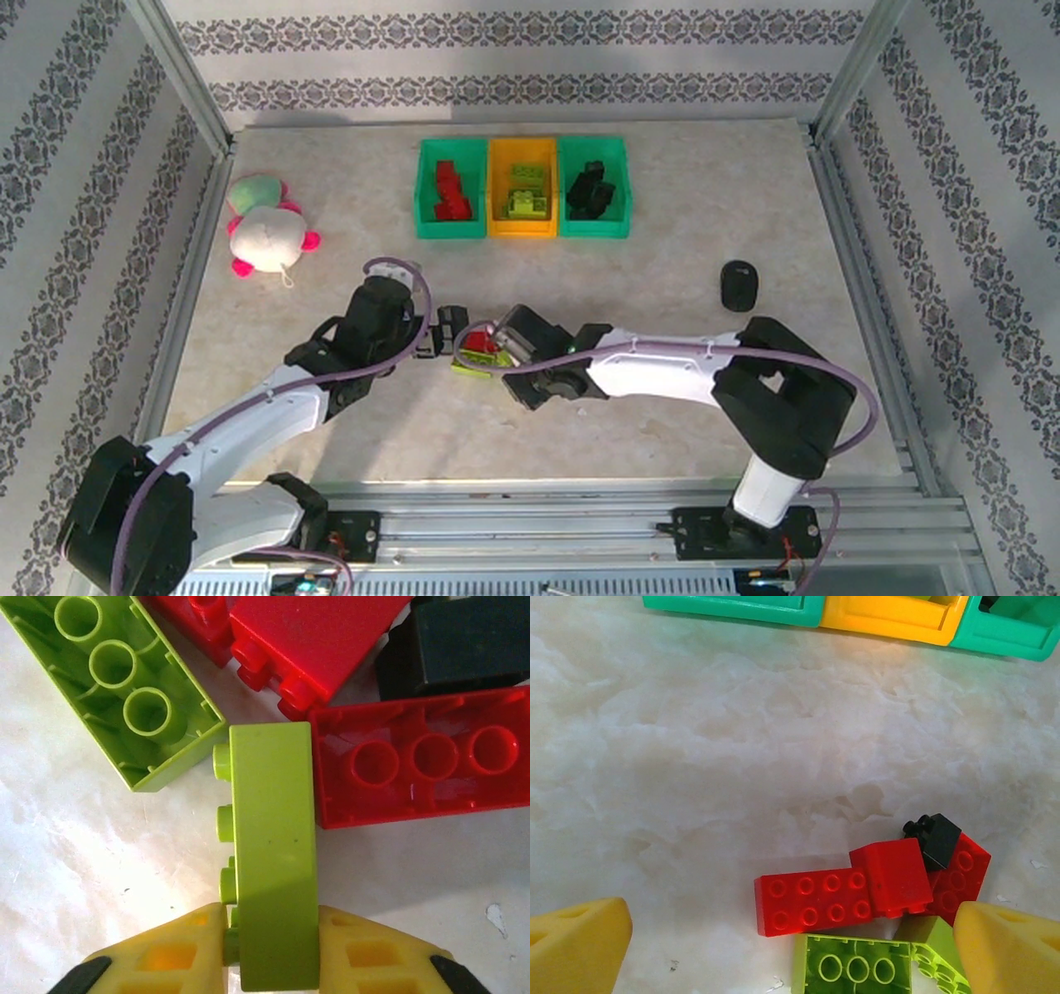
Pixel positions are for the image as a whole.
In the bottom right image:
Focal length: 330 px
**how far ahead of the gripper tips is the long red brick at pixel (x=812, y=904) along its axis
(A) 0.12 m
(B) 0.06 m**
B

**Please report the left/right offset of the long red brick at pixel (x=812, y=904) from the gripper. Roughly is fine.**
0.01 m to the right.

